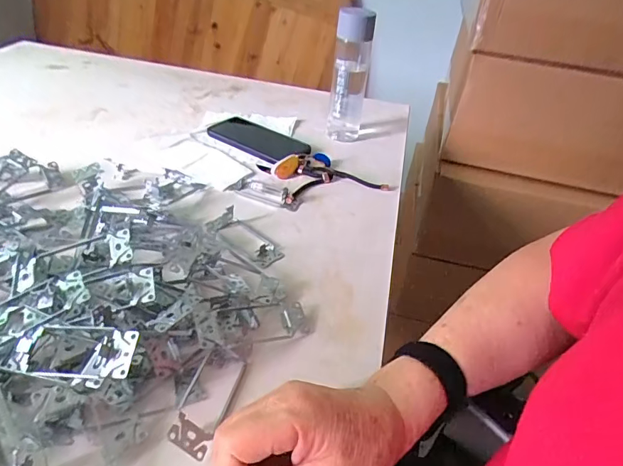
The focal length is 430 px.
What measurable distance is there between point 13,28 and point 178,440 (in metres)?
1.610

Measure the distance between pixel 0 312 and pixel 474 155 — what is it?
0.776 m

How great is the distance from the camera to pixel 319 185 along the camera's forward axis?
1.996ft

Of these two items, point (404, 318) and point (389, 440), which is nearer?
point (389, 440)

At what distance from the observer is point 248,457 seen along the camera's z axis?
25.5cm

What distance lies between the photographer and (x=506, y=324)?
336mm

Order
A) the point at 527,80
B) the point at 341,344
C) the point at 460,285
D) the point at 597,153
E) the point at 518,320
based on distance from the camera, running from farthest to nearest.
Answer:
the point at 460,285, the point at 597,153, the point at 527,80, the point at 341,344, the point at 518,320

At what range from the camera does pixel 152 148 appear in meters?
0.641

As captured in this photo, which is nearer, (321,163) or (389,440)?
(389,440)

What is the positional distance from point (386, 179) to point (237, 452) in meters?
0.570

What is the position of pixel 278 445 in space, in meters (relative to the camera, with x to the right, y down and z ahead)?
(-0.020, 0.129, 0.259)

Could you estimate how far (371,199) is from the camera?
59.4 centimetres

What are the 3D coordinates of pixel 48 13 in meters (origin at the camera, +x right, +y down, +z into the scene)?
(-0.819, -0.683, 1.354)

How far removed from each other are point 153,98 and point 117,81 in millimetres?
101

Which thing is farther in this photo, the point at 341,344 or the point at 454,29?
the point at 454,29

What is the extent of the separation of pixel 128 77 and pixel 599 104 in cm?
85.6

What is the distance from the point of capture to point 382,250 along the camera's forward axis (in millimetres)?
506

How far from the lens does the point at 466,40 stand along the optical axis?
0.805 m

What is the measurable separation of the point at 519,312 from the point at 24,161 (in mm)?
574

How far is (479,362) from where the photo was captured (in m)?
0.328

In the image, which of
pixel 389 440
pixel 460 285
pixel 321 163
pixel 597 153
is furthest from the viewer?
pixel 460 285

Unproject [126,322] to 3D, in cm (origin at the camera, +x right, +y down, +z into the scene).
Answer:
(-15.1, 7.3, 35.1)

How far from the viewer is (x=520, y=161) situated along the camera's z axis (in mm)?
816
